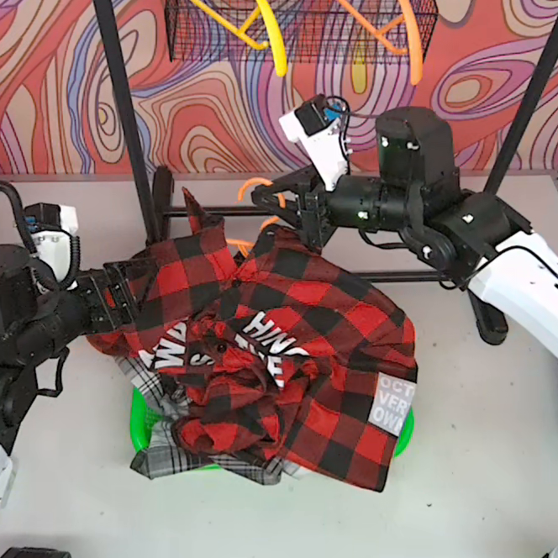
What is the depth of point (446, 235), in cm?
54.9
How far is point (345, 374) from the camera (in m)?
0.807
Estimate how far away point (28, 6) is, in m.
0.987
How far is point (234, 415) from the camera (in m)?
0.735
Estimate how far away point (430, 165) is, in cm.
55.8
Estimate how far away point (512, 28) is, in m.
1.036
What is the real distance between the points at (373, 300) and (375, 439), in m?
0.189
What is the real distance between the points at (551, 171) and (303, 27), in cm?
62.1
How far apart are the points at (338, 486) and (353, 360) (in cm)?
15.5
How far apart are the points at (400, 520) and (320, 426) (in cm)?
20.9
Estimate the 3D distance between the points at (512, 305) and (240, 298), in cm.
33.2
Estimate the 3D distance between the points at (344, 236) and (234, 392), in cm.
23.8
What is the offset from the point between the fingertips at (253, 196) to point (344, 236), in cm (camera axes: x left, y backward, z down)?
-9.9, 4.6, 4.6
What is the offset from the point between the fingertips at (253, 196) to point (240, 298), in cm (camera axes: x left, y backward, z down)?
1.5, -4.9, 12.3
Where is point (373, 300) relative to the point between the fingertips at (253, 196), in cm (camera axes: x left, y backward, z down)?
-14.0, -0.7, 12.1
